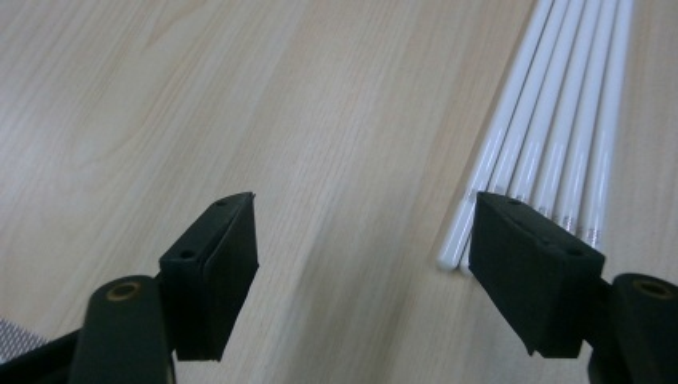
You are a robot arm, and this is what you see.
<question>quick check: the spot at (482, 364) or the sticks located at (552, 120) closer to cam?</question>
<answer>the spot at (482, 364)</answer>
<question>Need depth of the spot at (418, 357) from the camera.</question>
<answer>12.9 centimeters</answer>
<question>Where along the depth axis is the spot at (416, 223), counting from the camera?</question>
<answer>14.3 centimeters</answer>
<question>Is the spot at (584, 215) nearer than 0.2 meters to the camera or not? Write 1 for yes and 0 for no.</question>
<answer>1</answer>
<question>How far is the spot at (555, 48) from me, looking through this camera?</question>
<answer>16.0 centimeters</answer>
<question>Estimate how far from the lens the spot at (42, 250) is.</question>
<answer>15.1 centimeters</answer>
